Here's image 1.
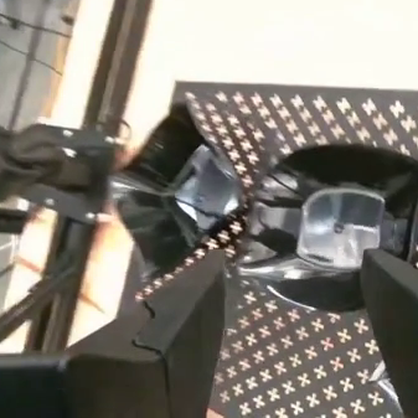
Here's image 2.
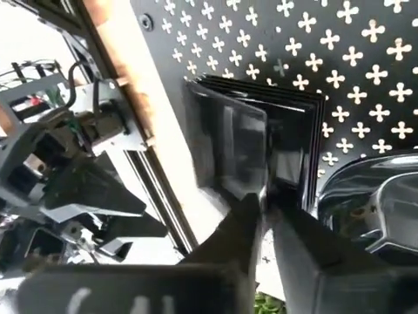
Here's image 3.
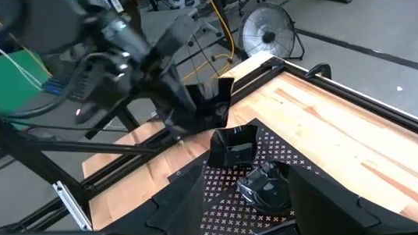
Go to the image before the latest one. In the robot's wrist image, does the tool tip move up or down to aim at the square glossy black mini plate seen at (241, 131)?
up
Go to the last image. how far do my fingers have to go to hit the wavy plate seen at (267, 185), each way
right: 2.0 inches, down: 6.0 inches, forward: 9.0 inches
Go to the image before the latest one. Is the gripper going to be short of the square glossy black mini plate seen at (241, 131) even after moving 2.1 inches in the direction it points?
nope
